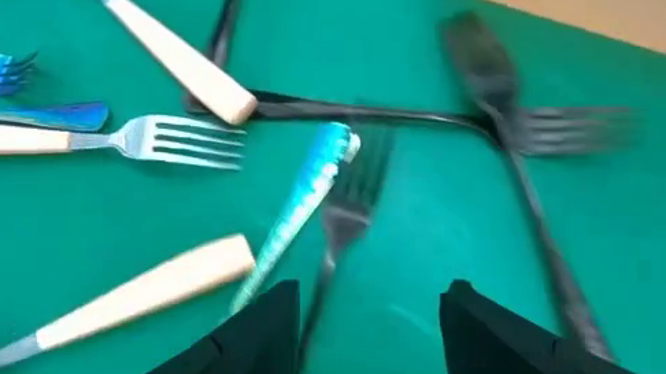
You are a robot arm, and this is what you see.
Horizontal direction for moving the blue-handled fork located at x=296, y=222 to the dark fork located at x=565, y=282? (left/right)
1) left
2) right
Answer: 2
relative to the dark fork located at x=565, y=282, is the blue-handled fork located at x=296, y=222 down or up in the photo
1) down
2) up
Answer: 2
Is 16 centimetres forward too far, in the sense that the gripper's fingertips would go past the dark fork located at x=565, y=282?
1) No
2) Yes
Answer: 2
